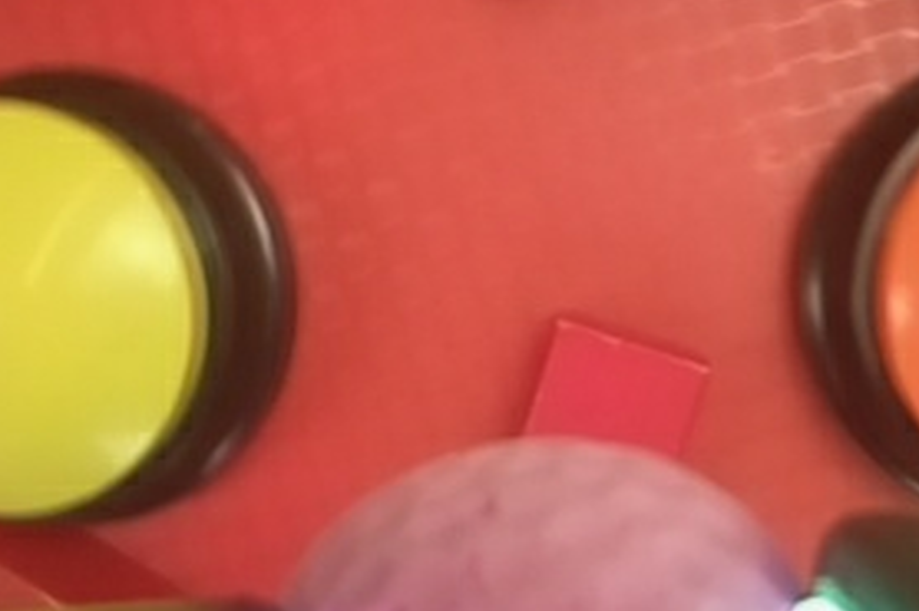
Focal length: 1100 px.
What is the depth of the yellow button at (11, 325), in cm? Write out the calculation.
True size ≈ 7.0 cm
Opposite edges: (11, 100), (11, 516)
Size in pixels = 516 − 100 = 416 px
Distance from the camera = focal length × true size ÷ size in pixels = 1100 × 7.0 ÷ 416 = 18.5 cm
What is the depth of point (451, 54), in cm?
19.9
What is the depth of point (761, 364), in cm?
20.0
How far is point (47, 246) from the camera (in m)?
0.17
